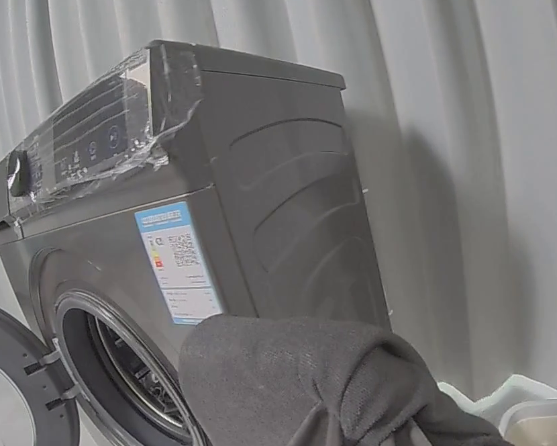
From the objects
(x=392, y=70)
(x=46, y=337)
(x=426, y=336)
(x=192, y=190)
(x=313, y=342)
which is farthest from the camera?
(x=426, y=336)

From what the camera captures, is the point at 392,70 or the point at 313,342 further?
the point at 392,70

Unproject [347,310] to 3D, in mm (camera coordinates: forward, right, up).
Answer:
(489, 97, -127)

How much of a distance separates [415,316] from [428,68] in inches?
22.97

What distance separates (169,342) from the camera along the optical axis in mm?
360

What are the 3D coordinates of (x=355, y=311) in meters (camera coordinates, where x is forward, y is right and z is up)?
(0.516, 0.115, -0.136)

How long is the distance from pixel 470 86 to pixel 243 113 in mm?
524

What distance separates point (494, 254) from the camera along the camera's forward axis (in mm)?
675

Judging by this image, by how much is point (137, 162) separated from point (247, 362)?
222 mm

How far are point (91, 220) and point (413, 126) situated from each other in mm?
629

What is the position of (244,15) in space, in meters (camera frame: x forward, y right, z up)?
(0.756, -0.095, 0.485)

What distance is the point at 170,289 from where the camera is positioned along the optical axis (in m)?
0.32

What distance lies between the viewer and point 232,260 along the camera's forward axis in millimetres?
301

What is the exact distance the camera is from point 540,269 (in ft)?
2.09

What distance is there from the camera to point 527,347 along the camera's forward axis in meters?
0.71

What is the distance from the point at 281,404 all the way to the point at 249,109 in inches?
12.02

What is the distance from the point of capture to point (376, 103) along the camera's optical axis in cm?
71.9

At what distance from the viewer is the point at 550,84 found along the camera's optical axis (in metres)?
0.51

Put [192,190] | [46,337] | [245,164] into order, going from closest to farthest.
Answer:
[192,190]
[245,164]
[46,337]

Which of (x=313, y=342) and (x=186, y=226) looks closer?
(x=313, y=342)

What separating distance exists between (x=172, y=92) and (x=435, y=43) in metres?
0.55

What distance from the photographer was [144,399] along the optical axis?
63.6 cm

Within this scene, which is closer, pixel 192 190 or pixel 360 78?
pixel 192 190
